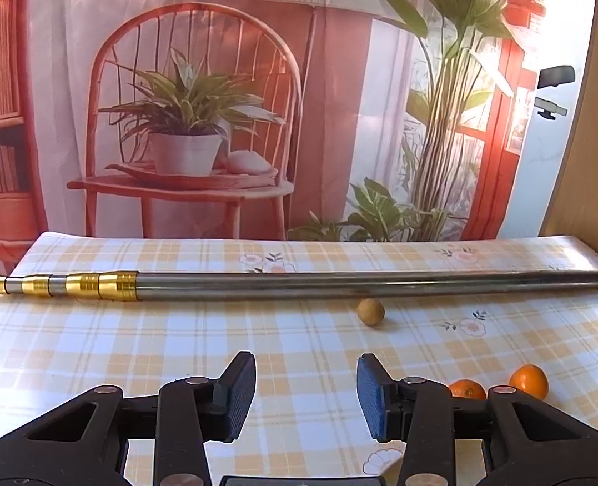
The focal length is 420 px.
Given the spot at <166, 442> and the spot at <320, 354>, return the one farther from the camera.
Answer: The spot at <320, 354>
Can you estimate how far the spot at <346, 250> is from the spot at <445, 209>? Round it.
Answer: Around 43 cm
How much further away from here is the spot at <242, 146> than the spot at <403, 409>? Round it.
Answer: Around 68 cm
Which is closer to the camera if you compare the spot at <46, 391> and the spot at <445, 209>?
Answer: The spot at <46, 391>
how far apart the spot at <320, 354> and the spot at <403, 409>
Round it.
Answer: Around 27 cm
